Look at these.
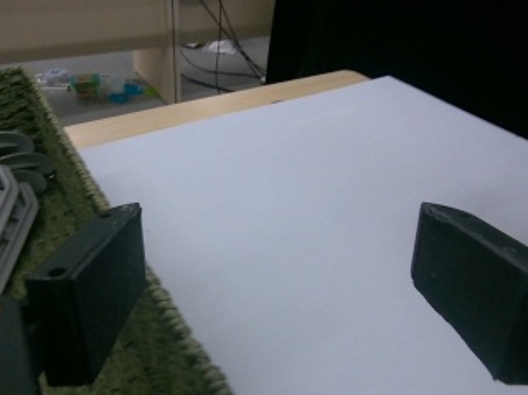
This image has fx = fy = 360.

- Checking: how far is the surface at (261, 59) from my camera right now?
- 85.5 inches
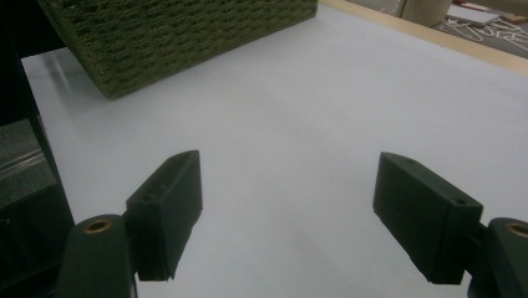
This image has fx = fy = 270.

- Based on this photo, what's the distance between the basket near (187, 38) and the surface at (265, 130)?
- 7.0 inches
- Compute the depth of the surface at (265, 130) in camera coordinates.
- 11.4 inches
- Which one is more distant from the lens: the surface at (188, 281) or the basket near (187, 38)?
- the basket near (187, 38)
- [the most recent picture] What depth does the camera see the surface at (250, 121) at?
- 11.8 inches
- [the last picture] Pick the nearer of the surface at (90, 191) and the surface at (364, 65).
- the surface at (90, 191)
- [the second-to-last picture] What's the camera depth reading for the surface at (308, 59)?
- 60.6 inches
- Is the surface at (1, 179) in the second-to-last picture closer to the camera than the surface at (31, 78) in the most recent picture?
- yes
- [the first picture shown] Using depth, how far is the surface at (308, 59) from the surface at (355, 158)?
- 47.4 inches
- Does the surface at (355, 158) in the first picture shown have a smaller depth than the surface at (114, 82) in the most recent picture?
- no
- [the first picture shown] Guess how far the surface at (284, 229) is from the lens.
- 13.9 inches
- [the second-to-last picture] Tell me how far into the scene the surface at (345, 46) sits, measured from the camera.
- 55.8 inches
